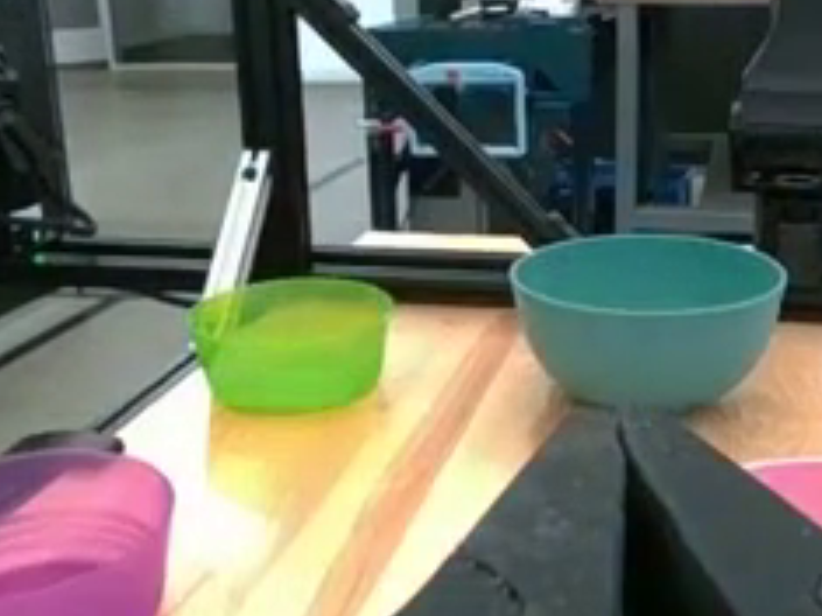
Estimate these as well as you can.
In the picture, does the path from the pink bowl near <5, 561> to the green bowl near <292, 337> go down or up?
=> up
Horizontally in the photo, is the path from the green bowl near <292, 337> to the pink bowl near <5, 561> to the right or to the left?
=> left
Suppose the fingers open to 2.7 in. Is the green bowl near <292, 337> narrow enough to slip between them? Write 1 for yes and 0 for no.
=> 0
